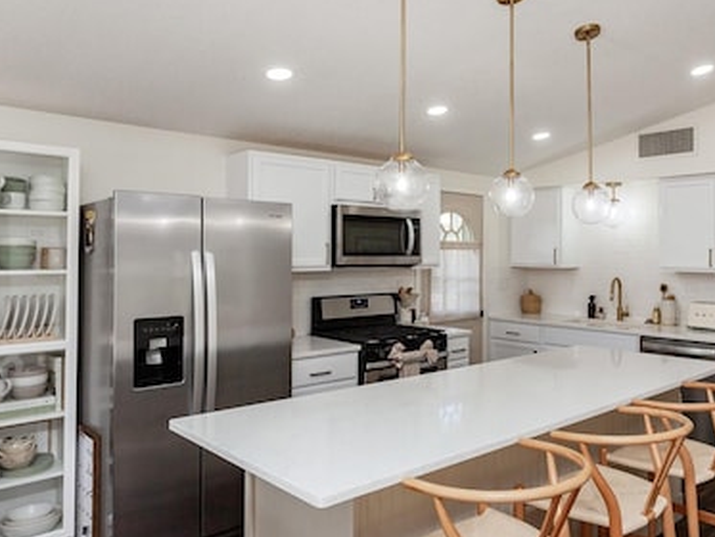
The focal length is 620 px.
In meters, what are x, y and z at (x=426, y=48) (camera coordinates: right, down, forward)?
(0.37, -1.13, 3.24)

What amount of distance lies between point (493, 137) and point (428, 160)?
65cm

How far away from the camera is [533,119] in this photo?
4.39 meters

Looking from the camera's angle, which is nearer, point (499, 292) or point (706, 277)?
point (706, 277)

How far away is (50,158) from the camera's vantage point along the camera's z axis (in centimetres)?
330

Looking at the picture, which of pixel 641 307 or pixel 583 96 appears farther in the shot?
pixel 641 307

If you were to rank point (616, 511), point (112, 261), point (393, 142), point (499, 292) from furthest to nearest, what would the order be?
1. point (499, 292)
2. point (393, 142)
3. point (112, 261)
4. point (616, 511)

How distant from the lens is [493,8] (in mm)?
2894

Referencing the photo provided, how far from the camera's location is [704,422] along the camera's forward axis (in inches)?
159

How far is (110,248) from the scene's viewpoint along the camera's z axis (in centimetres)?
300

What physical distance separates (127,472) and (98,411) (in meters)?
0.33

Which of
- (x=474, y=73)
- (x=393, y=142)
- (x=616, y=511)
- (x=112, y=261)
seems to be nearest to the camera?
(x=616, y=511)

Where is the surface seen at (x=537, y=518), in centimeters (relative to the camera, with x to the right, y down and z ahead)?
(72, 100, 239)

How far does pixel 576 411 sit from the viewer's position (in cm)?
210

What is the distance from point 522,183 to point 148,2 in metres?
1.66

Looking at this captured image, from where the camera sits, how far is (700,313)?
440 cm

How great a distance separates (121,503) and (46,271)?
116 centimetres

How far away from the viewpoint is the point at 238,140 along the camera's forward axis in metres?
4.24

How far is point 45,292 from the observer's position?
10.9ft

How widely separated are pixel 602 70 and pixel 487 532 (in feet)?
9.55

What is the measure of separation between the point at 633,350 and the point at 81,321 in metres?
3.64

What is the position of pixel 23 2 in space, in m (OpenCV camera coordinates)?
(-1.23, -0.99, 2.55)

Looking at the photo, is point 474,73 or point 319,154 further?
point 319,154
